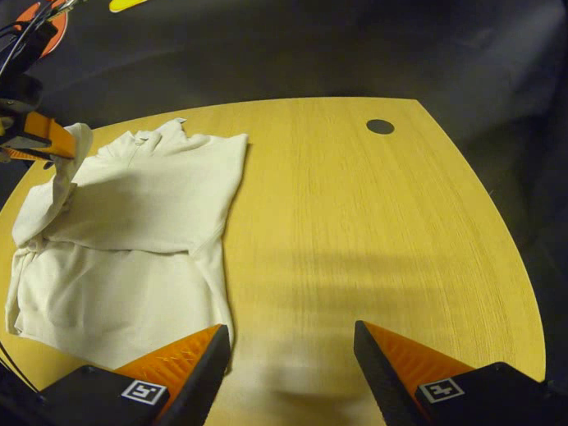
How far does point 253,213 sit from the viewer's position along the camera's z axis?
354 mm

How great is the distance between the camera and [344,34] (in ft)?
1.344

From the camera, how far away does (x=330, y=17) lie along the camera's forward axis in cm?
37.6

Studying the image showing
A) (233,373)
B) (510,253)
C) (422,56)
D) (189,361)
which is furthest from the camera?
(422,56)

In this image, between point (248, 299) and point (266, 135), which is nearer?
point (248, 299)

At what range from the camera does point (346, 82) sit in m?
0.522

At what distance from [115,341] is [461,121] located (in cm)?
82.5

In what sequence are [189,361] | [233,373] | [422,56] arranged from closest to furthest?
[189,361] < [233,373] < [422,56]

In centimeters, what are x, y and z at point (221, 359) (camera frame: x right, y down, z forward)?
(-3.5, 9.1, 12.1)

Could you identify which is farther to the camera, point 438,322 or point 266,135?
point 266,135

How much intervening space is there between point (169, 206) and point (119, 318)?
18.8cm

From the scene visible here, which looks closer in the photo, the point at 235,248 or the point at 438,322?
the point at 438,322

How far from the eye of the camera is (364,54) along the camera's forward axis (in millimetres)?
450

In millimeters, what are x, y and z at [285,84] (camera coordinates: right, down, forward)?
(0, -332, 533)

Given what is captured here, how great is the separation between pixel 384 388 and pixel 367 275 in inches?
8.02

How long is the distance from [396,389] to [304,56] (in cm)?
60.2

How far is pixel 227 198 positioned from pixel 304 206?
10.6cm

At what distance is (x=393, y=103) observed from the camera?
0.545m

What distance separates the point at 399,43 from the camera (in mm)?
409

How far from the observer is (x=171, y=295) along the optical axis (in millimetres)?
267

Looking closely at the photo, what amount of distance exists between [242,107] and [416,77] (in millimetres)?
420

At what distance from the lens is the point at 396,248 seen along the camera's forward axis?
0.299 meters

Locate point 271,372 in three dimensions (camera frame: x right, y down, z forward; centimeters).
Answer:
(-1.4, 18.0, 21.7)
